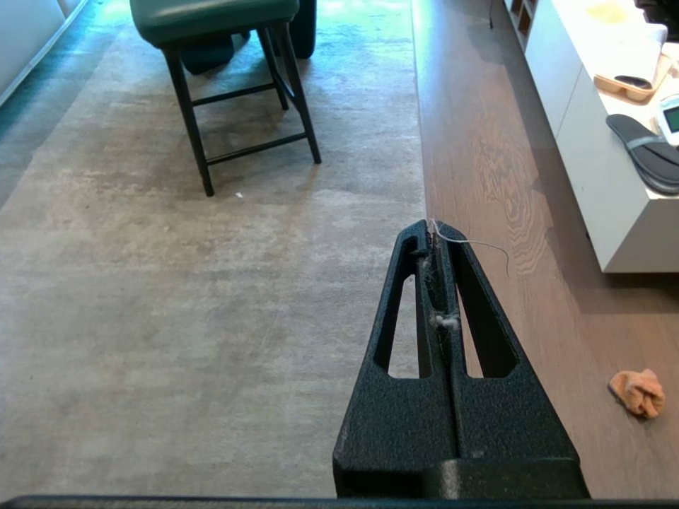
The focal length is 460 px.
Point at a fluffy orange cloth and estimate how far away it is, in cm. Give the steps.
Pixel: (634, 386)
Edge pixels: (625, 405), (656, 376)
Size in pixels = √((656 - 625)² + (405 - 376)²) = 42 px
Real size ≈ 10.5 cm
Distance = focal length × real size / size in pixels = 460 × 10.5 / 42 = 115.0 cm
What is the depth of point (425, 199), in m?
1.603
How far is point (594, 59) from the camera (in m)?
1.402
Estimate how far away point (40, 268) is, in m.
1.409
